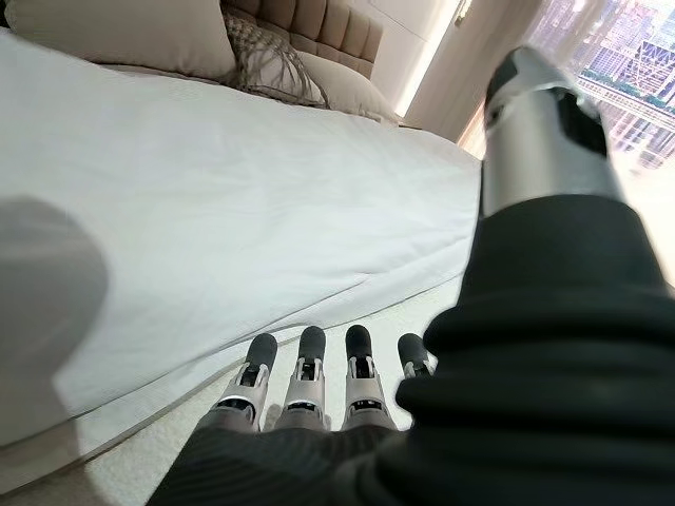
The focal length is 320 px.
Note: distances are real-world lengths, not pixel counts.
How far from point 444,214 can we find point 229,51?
0.904 metres

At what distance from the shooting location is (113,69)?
2.624ft

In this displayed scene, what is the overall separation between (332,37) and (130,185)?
1615 millimetres

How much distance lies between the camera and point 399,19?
2029 millimetres

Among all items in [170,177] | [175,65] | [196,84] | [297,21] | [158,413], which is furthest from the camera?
[297,21]

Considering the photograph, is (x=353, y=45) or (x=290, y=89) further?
(x=353, y=45)

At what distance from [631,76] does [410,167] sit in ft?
5.865

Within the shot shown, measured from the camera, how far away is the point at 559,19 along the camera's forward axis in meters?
1.871

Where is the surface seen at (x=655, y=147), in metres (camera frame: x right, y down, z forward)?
(1.652, -0.588, 1.685)

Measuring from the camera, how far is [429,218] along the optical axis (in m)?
0.570

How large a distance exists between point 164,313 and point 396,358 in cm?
21.4

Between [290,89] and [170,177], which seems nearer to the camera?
[170,177]

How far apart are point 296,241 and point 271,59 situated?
3.292ft

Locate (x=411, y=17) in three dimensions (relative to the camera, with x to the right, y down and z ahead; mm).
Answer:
(475, -1555, 2084)

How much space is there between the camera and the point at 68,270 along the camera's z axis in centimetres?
27.2

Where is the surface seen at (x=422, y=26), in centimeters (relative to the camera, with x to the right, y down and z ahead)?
(57.6, -158.5, 221.2)

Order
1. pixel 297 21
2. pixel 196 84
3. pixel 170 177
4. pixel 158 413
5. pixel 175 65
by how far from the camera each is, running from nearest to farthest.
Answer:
pixel 158 413 < pixel 170 177 < pixel 196 84 < pixel 175 65 < pixel 297 21

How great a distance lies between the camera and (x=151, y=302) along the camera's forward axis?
10.73 inches

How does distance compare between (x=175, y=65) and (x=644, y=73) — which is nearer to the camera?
(x=175, y=65)

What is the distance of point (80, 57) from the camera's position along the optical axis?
2.437ft

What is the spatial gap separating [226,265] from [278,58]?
1.081m

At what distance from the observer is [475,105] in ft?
7.906

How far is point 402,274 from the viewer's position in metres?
0.420
